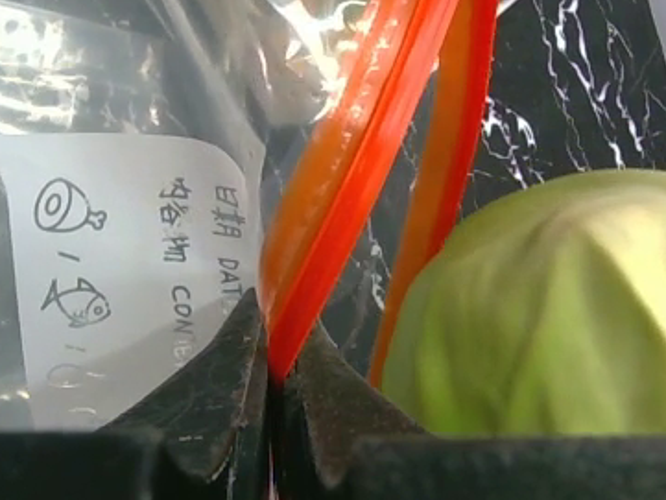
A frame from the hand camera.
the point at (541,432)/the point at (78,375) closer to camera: the point at (541,432)
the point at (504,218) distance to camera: 147 mm
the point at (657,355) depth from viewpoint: 122 mm
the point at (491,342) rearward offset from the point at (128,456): 98 mm
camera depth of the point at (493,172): 504 mm
